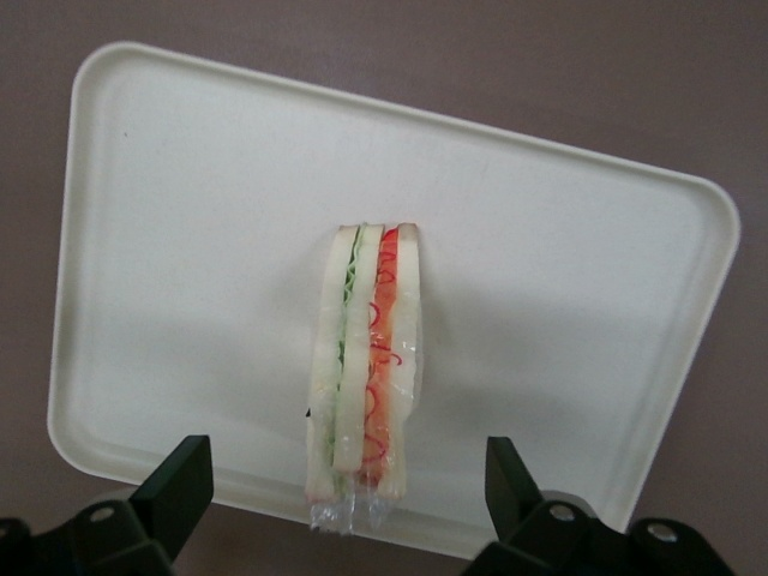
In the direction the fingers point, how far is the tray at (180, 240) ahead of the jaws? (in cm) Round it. 13
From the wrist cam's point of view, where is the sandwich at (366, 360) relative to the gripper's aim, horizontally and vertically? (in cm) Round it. 0 to the right; 1 up
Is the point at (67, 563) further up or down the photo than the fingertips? down
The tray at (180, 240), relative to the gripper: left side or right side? left
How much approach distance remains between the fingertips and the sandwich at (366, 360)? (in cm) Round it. 6
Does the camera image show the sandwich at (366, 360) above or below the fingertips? above
